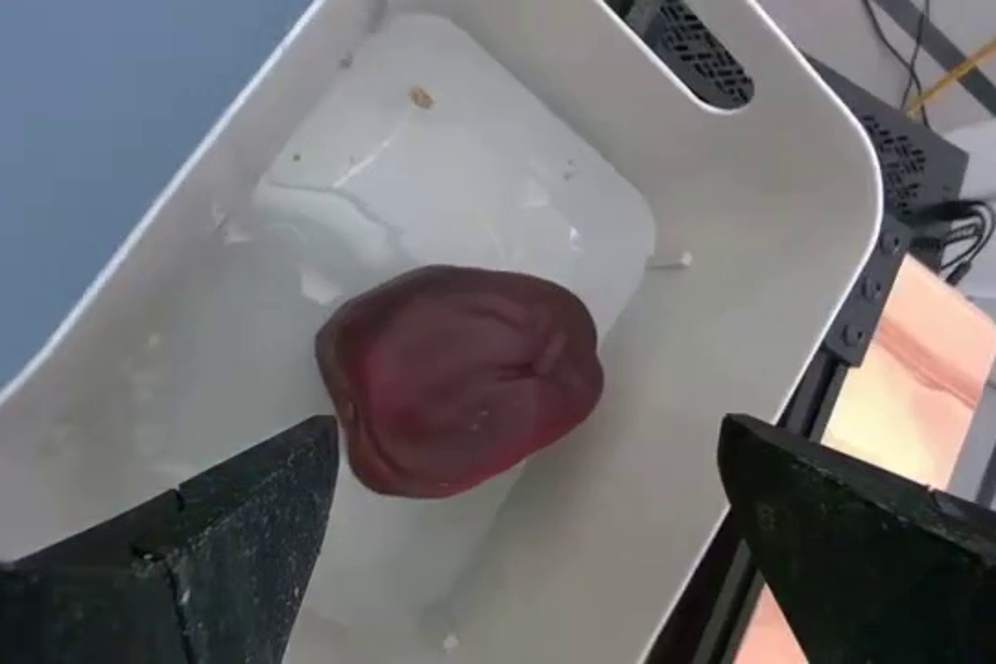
finger-to-dark-red fruit @ 458,379 gap	3.1 cm
